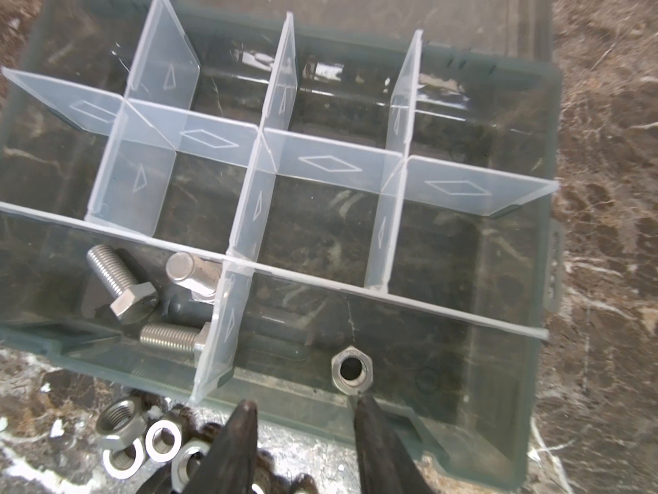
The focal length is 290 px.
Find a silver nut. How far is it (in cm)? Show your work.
Position in the image: (353, 373)
Edges: (331, 371), (372, 369)
Size in the image = √((372 - 331)² + (371 - 369)²) = 41 px
True size ≈ 2.4 cm
Depth = focal length · true size / size in the image = 290 · 2.4 / 41 = 17.0 cm
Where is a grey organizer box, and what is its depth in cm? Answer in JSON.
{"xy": [150, 128], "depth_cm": 16.7}
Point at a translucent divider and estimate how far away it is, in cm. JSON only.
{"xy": [88, 106], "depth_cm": 16.7}
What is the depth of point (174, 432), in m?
0.168
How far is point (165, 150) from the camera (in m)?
0.187
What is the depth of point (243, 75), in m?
0.206
